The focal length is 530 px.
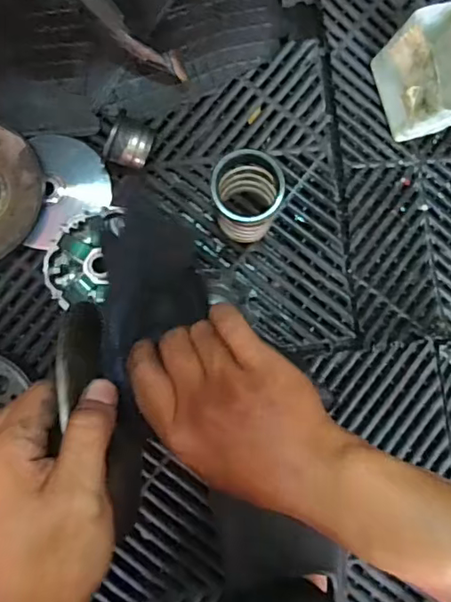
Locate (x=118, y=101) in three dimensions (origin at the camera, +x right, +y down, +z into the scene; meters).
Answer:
(-0.110, -0.207, 0.541)

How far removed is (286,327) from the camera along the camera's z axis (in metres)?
0.547

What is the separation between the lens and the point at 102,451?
0.276m

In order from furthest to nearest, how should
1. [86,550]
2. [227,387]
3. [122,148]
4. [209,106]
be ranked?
1. [209,106]
2. [122,148]
3. [227,387]
4. [86,550]

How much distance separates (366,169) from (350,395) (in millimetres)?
235

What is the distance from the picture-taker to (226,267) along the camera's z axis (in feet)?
1.797

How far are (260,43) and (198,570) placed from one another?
0.531 metres

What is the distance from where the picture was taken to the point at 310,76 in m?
0.531

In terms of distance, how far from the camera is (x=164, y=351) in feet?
1.052

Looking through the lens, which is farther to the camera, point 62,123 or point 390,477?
point 62,123

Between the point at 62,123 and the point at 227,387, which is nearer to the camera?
the point at 227,387

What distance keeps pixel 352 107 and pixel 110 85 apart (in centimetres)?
25.6

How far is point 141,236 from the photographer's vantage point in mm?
549

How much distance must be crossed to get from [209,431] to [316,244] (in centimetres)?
29.9

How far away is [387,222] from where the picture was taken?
1.782 ft

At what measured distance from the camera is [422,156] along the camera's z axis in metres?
0.542

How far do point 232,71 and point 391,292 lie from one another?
0.285 metres

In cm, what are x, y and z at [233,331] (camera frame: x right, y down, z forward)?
(0.5, 1.6, 29.9)

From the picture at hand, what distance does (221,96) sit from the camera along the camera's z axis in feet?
1.788

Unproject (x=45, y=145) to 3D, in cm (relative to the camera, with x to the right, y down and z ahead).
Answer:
(-17.8, -15.7, 53.4)

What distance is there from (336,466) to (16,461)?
164 millimetres

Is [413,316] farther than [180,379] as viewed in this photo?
Yes

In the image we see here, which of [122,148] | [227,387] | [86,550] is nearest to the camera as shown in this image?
[86,550]
